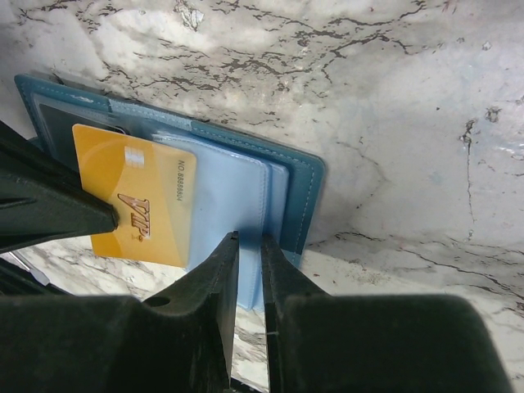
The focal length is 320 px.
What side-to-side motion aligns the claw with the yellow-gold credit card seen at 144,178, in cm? Looks like 5.0 centimetres left.
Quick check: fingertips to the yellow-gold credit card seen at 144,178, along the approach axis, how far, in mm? Around 23 millimetres to go.
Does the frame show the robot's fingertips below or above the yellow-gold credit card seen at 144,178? The robot's fingertips appear below the yellow-gold credit card seen at 144,178 in the frame.
